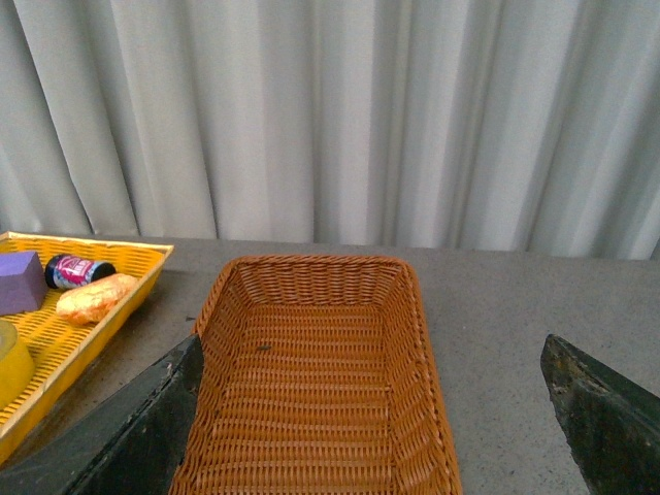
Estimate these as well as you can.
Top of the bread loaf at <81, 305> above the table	55 mm.
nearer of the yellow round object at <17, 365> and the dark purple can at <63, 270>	The yellow round object.
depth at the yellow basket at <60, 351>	485 mm.
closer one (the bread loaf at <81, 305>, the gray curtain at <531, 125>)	The bread loaf.
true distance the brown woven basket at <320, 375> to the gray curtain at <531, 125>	471 mm.
